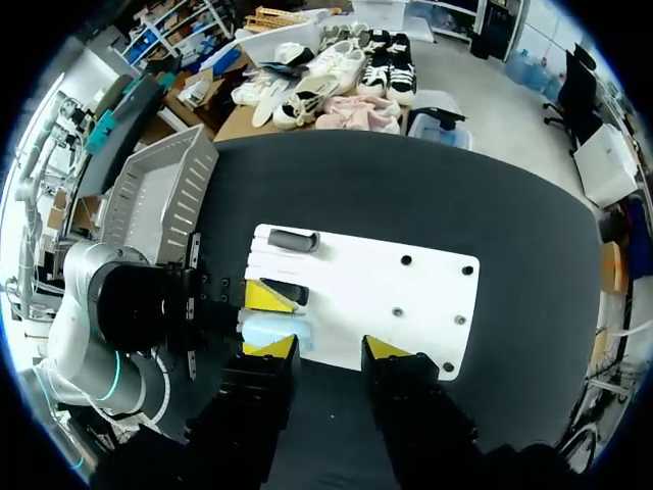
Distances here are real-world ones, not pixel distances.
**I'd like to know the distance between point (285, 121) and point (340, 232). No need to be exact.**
Straight line: 21 in.

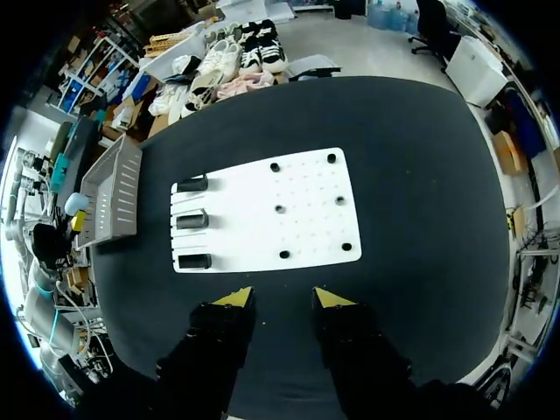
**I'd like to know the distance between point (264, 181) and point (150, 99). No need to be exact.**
Straight line: 74 in.

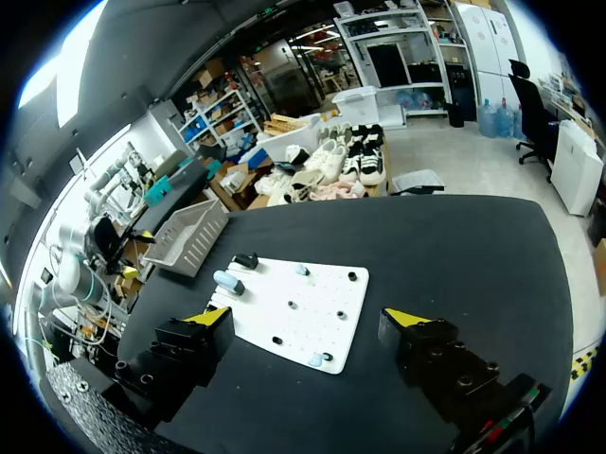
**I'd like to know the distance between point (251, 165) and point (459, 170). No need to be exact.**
Straight line: 84 in.

